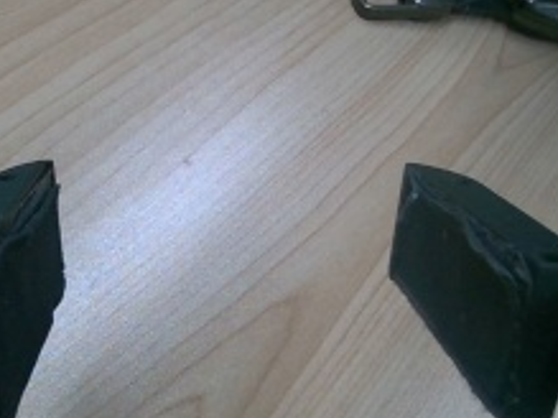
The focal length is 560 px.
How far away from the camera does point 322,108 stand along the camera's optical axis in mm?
202

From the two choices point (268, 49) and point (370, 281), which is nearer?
point (370, 281)

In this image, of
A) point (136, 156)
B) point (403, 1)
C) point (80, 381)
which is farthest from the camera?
point (403, 1)

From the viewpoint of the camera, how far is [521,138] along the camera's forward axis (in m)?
0.219

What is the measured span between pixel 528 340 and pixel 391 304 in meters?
0.090

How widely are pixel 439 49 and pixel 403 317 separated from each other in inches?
4.72

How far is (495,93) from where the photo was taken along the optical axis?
0.752 ft

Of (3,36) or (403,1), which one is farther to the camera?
(403,1)

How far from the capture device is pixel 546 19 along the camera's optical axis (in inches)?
9.53

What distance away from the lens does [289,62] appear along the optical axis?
209mm

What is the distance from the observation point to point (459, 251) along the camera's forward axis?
9.1 cm

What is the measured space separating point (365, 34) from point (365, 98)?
0.113ft

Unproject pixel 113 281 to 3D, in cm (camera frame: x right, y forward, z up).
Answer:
(-4.6, 14.8, -2.0)

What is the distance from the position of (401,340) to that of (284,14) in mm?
133

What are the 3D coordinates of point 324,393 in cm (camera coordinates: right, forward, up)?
(1.2, 14.9, -4.9)

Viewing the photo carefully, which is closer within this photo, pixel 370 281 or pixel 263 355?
pixel 263 355

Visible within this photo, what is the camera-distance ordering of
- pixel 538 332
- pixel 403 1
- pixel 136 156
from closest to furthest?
pixel 538 332 → pixel 136 156 → pixel 403 1

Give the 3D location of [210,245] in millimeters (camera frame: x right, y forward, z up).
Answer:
(-21, 162, -11)

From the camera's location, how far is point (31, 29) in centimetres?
18.5

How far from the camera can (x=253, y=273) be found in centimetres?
16.1

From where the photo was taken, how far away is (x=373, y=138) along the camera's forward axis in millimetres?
200

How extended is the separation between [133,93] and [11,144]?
44mm

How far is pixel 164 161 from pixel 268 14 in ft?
0.278
